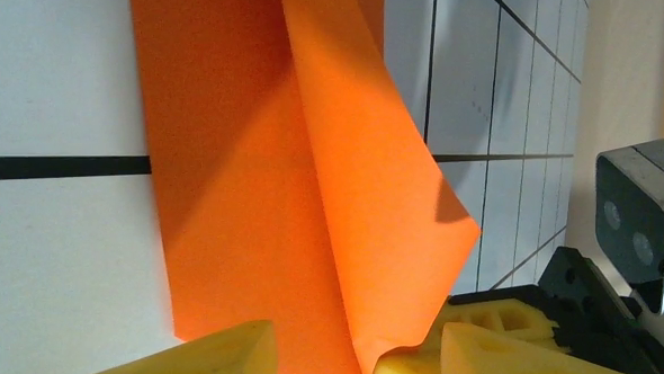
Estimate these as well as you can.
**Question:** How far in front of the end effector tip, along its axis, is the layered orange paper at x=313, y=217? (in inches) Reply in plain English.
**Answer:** 2.2 inches or so.

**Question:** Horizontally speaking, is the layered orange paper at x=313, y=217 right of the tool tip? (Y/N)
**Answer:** N

